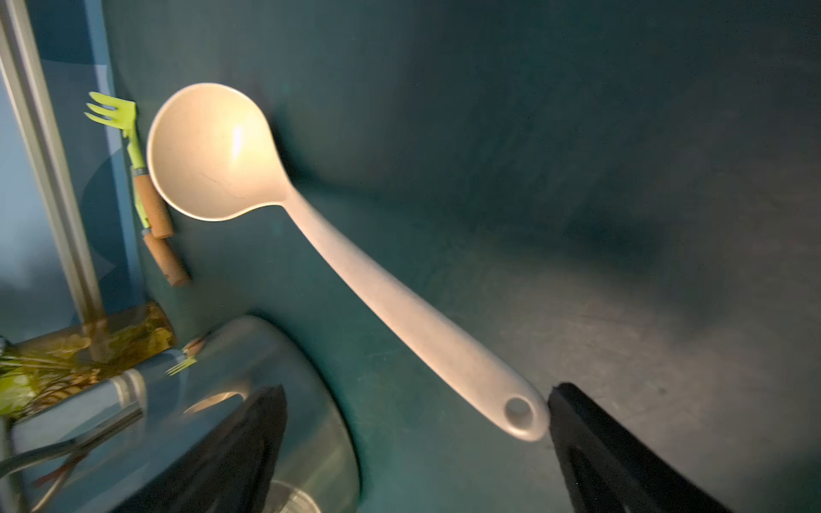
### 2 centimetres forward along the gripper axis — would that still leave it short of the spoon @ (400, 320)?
Yep.

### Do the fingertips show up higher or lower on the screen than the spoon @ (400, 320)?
Lower.

